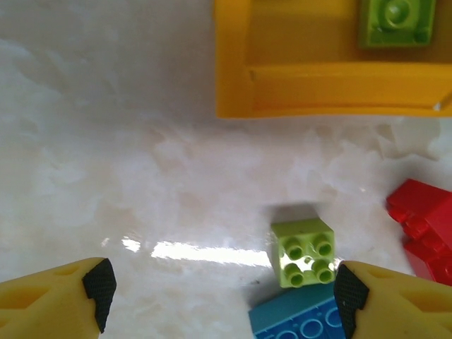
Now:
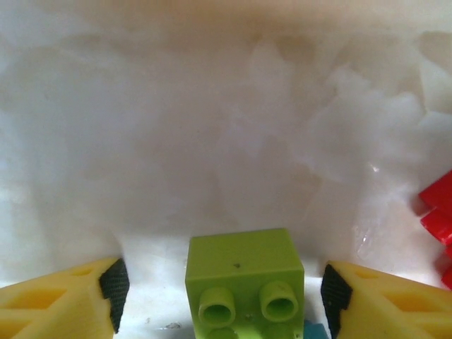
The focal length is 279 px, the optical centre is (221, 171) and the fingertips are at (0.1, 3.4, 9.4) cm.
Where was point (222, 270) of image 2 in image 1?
[295, 233]
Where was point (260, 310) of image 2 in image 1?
[314, 254]
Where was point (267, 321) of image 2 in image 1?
[318, 258]
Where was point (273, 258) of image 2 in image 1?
[318, 228]
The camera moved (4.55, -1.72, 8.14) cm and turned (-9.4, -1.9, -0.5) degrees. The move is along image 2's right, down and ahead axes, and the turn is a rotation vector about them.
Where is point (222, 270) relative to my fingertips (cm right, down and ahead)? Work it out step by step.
Match in image 1: (295, 233)
Lens distortion: small
Corrected for the turn = (295, 233) rotated by (9.4, 1.9, 0.5) degrees = (303, 187)
Disparity in y = 187 - 270 = -83 px
Pixels from centre = 187 - 171 = 16 px
Depth = (focal length * move down - pixels from centre * move ahead) / disparity = (279 * (-1.72) - 16 * 8.14) / (-83) = (-479.88 - 130.24) / (-83) = -610.12 / (-83) = 7.4 cm
Right of the camera = (x - centre x) * depth / focal length = (222 - 221) * 7.4 / 279 = 0.0 cm
Down from the camera = (y - centre y) * depth / focal length = (270 - 171) * 7.4 / 279 = 2.6 cm
Offset = (right, down, depth) - fingertips = (0.0, 2.6, 7.4) - (0.1, 3.4, 9.4) = (-0.1, -0.8, -2.0) cm
Is that point where the fingertips would close? maybe
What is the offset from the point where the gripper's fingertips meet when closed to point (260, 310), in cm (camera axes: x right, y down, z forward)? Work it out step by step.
Match in image 1: (314, 254)
Lens distortion: small
Corrected for the turn = (314, 254) rotated by (9.4, 1.9, 0.5) degrees = (320, 208)
Disparity in y = 208 - 310 = -102 px
Pixels from centre = 208 - 171 = 37 px
Depth = (focal length * move down - pixels from centre * move ahead) / disparity = (279 * (-1.72) - 37 * 8.14) / (-102) = (-479.88 - 301.18) / (-102) = -781.06 / (-102) = 7.7 cm
Right of the camera = (x - centre x) * depth / focal length = (260 - 221) * 7.7 / 279 = 1.1 cm
Down from the camera = (y - centre y) * depth / focal length = (310 - 171) * 7.7 / 279 = 3.8 cm
Offset = (right, down, depth) - fingertips = (1.1, 3.8, 7.7) - (0.1, 3.4, 9.4) = (1.0, 0.4, -1.7) cm
Is that point where the fingertips would close? yes
